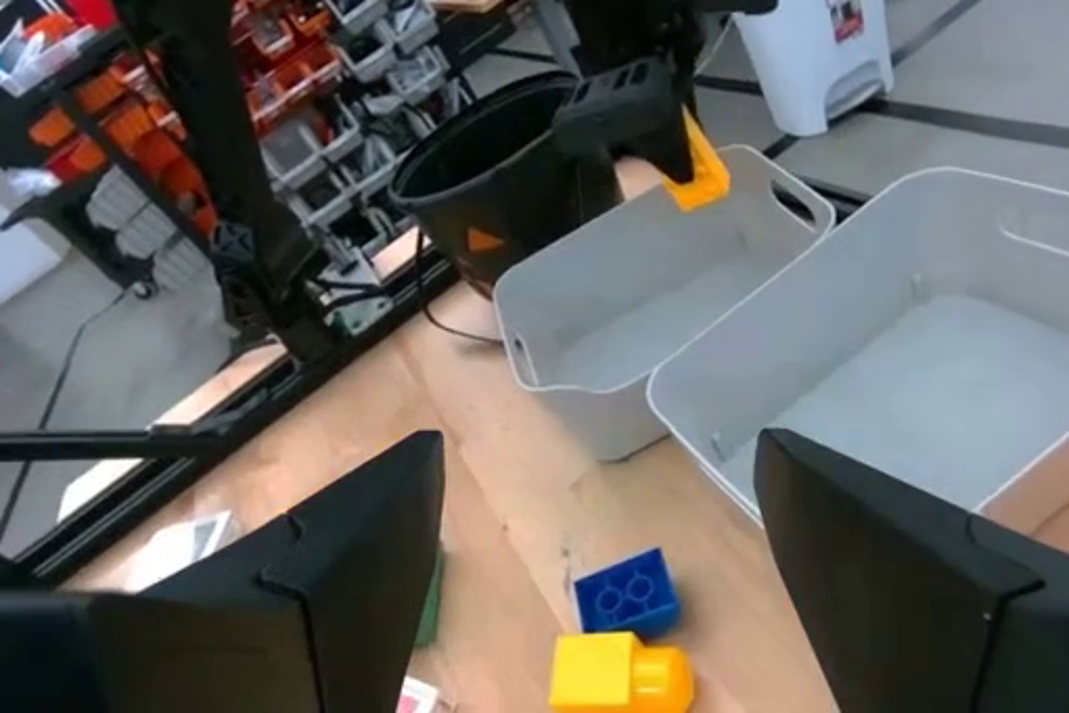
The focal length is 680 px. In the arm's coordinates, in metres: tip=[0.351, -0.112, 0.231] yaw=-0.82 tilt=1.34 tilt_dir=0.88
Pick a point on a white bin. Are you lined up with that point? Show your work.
White bin: at (963, 346)
Spot straight below the gripper: below the image
Offset right in the image ~ 0.127 m
Offset up in the image ~ 0.205 m
Image right, in the arm's axes = (cos(yaw), sin(yaw)) = (cos(-0.82), sin(-0.82)) = (0.682, -0.731)
Image up, in the arm's axes = (-sin(yaw), cos(yaw)) = (0.731, 0.682)
Move = offset right * image right + offset up * image up = 0.127 * (0.682, -0.731) + 0.205 * (0.731, 0.682) = (0.236, 0.047) m
Target = tip + move = (0.351, -0.112) + (0.236, 0.047) = (0.587, -0.065) m
Length of the move = sqrt(0.236**2 + 0.047**2) = 0.241 m
Lined up (within 0.02 m)? 0.241 >= 0.02, so no
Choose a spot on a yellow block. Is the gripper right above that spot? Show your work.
Yellow block: at (616, 674)
Spot straight below the gripper: below the image
Offset right in the image ~ -0.076 m
Offset up in the image ~ 0.074 m
Image right, in the arm's axes = (cos(yaw), sin(yaw)) = (cos(-0.82), sin(-0.82)) = (0.682, -0.731)
Image up, in the arm's axes = (-sin(yaw), cos(yaw)) = (0.731, 0.682)
Move = offset right * image right + offset up * image up = -0.076 * (0.682, -0.731) + 0.074 * (0.731, 0.682) = (0.002, 0.106) m
Target = tip + move = (0.351, -0.112) + (0.002, 0.106) = (0.353, -0.006) m
Length of the move = sqrt(0.002**2 + 0.106**2) = 0.106 m
Lined up (within 0.02 m)? 0.106 >= 0.02, so no
